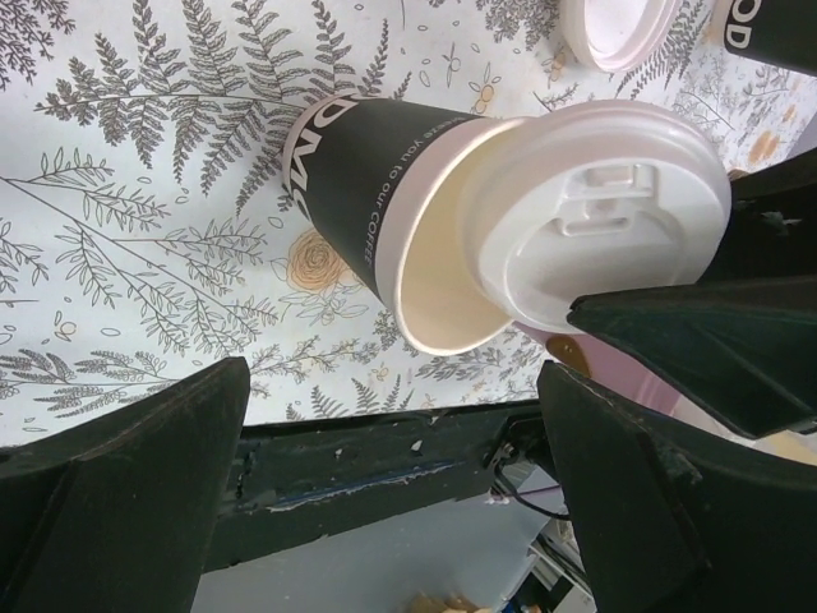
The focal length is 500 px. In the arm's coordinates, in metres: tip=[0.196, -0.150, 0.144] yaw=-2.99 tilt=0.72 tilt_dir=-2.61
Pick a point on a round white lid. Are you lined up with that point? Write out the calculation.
Round white lid: at (605, 197)
Going straight down, the gripper lands at: (222, 223)
Offset right in the picture: about 0.065 m
Offset up in the picture: about 0.044 m
Picture right, in the arm's axes = (cos(yaw), sin(yaw)) = (cos(-2.99), sin(-2.99)) = (-0.989, -0.151)
Picture up, in the arm's axes = (-sin(yaw), cos(yaw)) = (0.151, -0.989)
Move = offset right * picture right + offset up * picture up = 0.065 * (-0.989, -0.151) + 0.044 * (0.151, -0.989) = (-0.058, -0.053) m
Target = tip + move = (0.196, -0.150) + (-0.058, -0.053) = (0.138, -0.203) m
Length of the move = sqrt((-0.058)^2 + (-0.053)^2) = 0.079 m
Lined up (within 0.02 m)? 0.079 >= 0.02, so no
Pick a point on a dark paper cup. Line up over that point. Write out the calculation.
Dark paper cup: at (375, 166)
Going straight down, the gripper lands at: (222, 223)
Offset right in the picture: about 0.027 m
Offset up in the picture: about 0.044 m
Picture right, in the arm's axes = (cos(yaw), sin(yaw)) = (cos(-2.99), sin(-2.99)) = (-0.989, -0.151)
Picture up, in the arm's axes = (-sin(yaw), cos(yaw)) = (0.151, -0.989)
Move = offset right * picture right + offset up * picture up = 0.027 * (-0.989, -0.151) + 0.044 * (0.151, -0.989) = (-0.020, -0.048) m
Target = tip + move = (0.196, -0.150) + (-0.020, -0.048) = (0.176, -0.198) m
Length of the move = sqrt((-0.020)^2 + (-0.048)^2) = 0.052 m
Lined up to begin with (within 0.02 m)? 0.052 >= 0.02, so no
